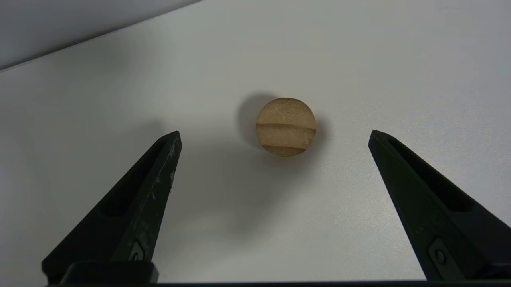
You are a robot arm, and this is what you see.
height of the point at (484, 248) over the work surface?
10.2 cm
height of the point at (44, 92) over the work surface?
0.0 cm
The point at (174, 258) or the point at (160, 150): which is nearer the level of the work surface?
the point at (174, 258)
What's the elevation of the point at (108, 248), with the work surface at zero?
10.2 cm
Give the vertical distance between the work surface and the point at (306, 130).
2.6 cm
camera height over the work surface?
16.5 cm
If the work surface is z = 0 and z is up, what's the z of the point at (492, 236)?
9.8 cm
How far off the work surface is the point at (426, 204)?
8.4 cm
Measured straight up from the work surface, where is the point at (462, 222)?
9.4 cm
